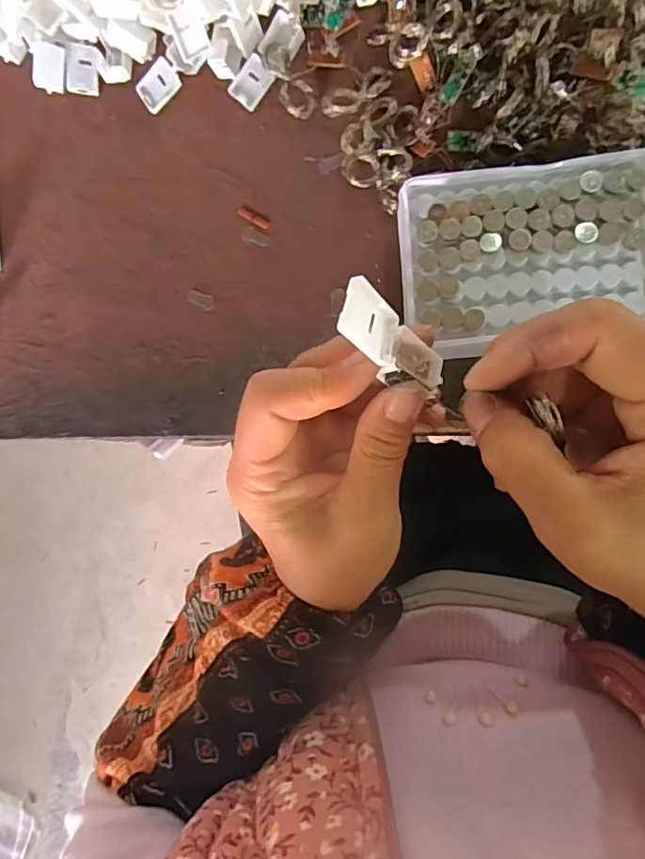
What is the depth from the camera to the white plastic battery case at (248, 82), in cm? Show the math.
Opposite edges: (265, 64), (238, 103)
Physical span parallel to the image plane ≈ 2.9 cm
Span in pixels = √((265 - 238)² + (103 - 64)²) = 47 px
Focal length ≈ 530 px
Depth = focal length · physical span / span in pixels = 530 · 2.9 / 47 = 32.7 cm
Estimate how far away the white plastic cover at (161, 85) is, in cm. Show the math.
Opposite edges: (174, 67), (142, 102)
Physical span parallel to the image plane ≈ 3.0 cm
Span in pixels = √((174 - 142)² + (102 - 67)²) = 47 px
Depth = focal length · physical span / span in pixels = 530 · 3.0 / 47 = 33.8 cm
